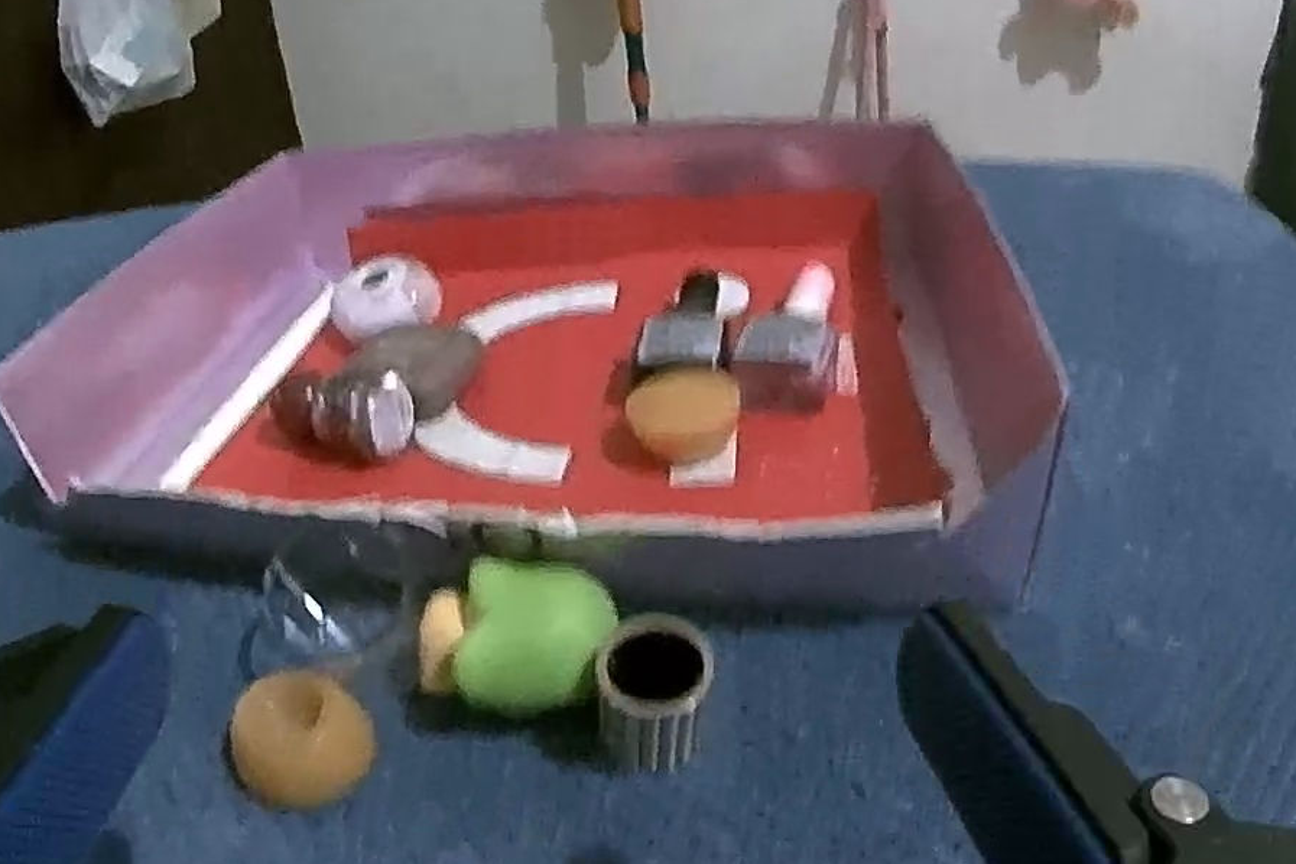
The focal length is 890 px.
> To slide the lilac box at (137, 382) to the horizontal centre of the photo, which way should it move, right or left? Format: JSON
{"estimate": "right"}
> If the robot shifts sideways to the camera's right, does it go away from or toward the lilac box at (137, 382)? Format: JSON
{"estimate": "away from"}
